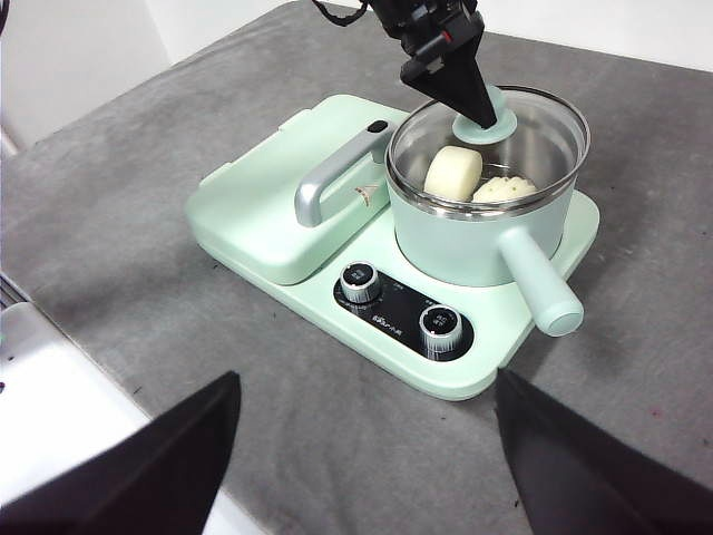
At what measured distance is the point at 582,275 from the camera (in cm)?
49.0

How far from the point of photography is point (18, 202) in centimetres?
70.8

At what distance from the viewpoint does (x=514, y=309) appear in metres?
0.408

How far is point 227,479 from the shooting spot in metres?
0.404

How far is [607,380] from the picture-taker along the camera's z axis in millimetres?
415

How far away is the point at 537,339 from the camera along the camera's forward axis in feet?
1.475

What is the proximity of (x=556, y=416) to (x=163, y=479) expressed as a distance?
71 millimetres

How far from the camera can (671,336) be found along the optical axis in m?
0.434

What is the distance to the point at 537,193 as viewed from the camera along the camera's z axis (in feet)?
1.197

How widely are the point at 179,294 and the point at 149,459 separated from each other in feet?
1.621

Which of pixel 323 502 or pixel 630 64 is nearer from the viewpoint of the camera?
pixel 323 502

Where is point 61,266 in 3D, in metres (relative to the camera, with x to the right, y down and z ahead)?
(-0.363, 0.001, 0.605)

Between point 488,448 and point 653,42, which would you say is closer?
point 488,448

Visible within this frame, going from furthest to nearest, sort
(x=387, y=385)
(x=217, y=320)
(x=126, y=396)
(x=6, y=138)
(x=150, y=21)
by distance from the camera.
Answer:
1. (x=150, y=21)
2. (x=6, y=138)
3. (x=217, y=320)
4. (x=126, y=396)
5. (x=387, y=385)

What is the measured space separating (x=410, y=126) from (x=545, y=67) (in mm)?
435

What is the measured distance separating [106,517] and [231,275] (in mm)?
499

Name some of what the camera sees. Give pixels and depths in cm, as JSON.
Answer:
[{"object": "steamer", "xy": [467, 240], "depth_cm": 38.6}, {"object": "white ledge", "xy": [67, 412], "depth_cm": 46.6}]

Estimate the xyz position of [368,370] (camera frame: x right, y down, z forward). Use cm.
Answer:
(0.3, 9.4, 45.2)
